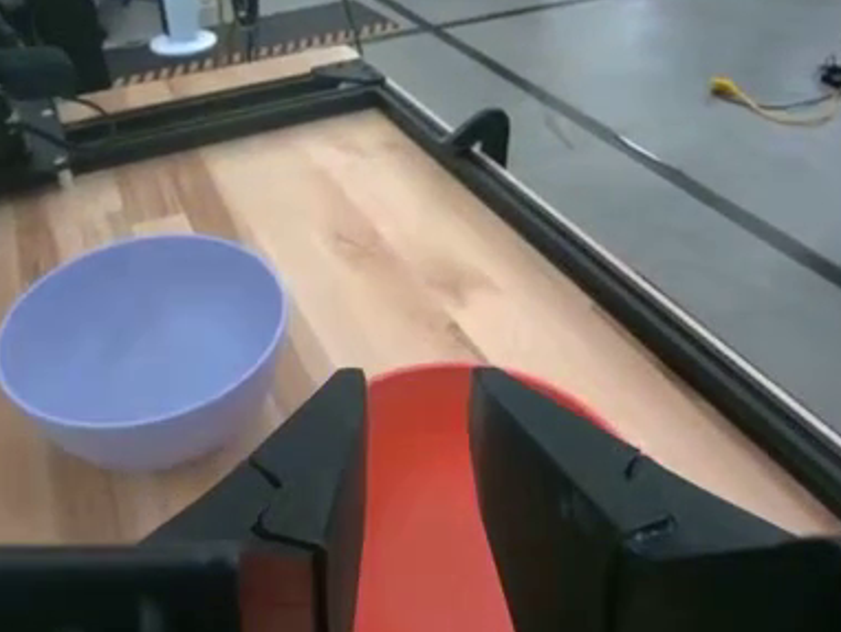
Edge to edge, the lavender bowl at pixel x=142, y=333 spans 14 centimetres.
